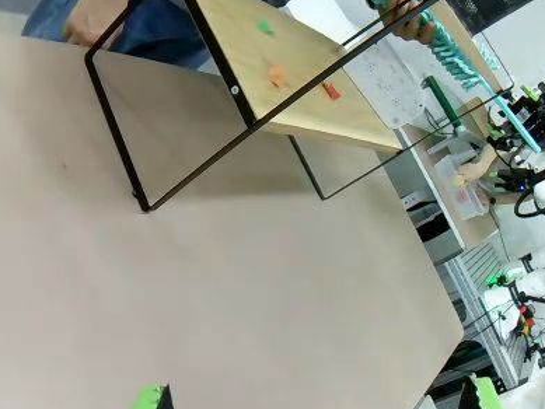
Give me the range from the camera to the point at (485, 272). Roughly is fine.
Its depth is about 226 cm.

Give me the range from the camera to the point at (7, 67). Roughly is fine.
45 cm from the camera.

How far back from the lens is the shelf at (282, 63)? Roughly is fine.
Maybe 54 cm.

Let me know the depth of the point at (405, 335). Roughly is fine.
Its depth is about 83 cm.

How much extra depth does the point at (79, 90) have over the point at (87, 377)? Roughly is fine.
16 cm, approximately.

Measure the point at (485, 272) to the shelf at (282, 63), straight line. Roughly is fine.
That's roughly 204 cm.

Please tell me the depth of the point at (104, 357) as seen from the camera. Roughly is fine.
Somewhere near 38 cm.

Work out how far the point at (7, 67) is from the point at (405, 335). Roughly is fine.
approx 72 cm

